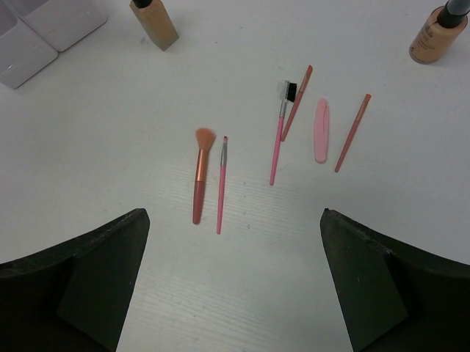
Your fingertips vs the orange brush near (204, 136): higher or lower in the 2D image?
lower
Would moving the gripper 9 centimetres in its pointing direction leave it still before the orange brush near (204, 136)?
yep
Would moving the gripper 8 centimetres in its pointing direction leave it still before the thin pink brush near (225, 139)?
yep
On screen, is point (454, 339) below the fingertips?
yep
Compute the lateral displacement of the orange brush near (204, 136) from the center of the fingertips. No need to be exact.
4 centimetres left
